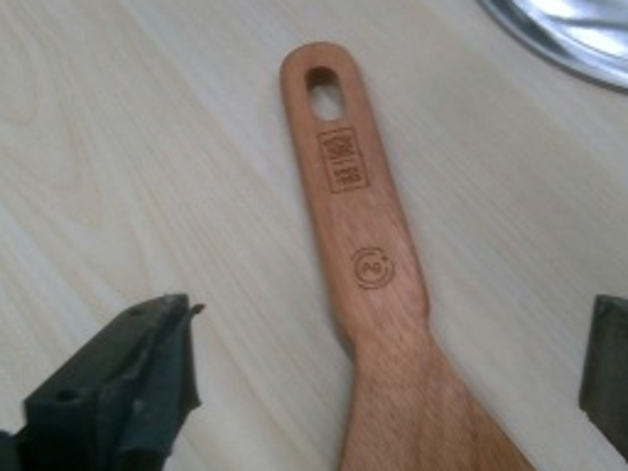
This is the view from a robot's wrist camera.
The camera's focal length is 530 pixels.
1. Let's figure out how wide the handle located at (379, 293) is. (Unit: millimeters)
Around 23 mm
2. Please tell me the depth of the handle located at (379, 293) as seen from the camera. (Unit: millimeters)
Around 135 mm
